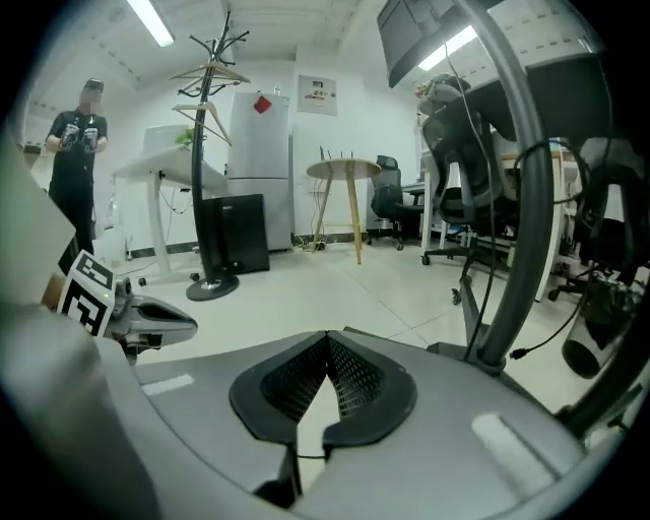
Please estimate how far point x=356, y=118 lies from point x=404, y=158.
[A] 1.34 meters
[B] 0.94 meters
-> [B]
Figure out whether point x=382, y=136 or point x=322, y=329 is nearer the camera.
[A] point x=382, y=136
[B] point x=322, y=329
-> [B]
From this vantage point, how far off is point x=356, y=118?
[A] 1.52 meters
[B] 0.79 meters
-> [A]
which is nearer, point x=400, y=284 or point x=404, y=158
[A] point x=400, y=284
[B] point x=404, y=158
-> [A]
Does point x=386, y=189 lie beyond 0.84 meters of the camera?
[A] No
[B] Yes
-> [B]
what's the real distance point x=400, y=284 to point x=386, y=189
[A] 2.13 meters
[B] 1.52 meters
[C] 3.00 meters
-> [B]
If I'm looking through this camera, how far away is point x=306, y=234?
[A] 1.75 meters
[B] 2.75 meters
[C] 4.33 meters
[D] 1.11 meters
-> [A]
